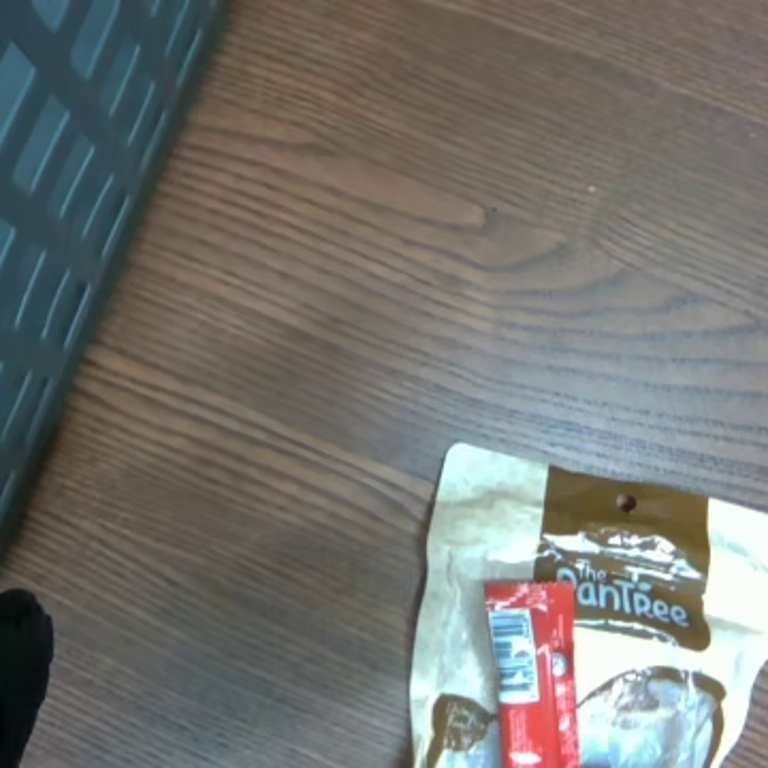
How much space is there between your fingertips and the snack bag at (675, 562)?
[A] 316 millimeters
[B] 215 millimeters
B
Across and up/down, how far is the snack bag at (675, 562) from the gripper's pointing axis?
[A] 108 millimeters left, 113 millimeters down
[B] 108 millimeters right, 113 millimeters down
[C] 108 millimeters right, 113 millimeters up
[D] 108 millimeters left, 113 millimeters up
B
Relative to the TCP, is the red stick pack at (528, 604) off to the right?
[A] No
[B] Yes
B
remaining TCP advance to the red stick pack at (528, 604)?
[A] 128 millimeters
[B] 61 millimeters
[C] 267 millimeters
A
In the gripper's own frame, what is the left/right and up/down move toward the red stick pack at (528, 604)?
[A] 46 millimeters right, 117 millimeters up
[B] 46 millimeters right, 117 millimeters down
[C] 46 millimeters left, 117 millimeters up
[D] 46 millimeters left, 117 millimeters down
B
